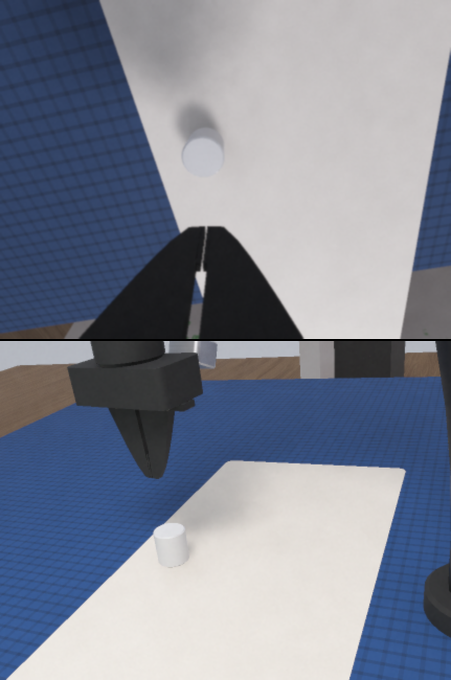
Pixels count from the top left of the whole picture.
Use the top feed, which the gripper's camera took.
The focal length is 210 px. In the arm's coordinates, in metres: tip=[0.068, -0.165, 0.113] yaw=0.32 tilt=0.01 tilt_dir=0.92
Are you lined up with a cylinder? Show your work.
Cylinder: at (203, 153)
Spot straight below the gripper: (214, 160)
Gap right in the picture ≈ -0.005 m
Gap up in the picture ≈ 0.017 m
Picture right, in the arm's axes = (cos(yaw), sin(yaw)) = (cos(0.32), sin(0.32)) = (0.949, 0.315)
Picture up, in the arm's axes = (-sin(yaw), cos(yaw)) = (-0.315, 0.949)
Move = gap right * picture right + gap up * picture up = -0.005 * (0.949, 0.315) + 0.017 * (-0.315, 0.949) = (-0.010, 0.015) m
New position = tip + move = (0.068, -0.165) + (-0.010, 0.015) = (0.058, -0.150) m
Distance to move = sqrt((-0.010)^2 + 0.015^2) = 0.018 m
Lined up (within 0.02 m)? 0.018 < 0.02, so yes
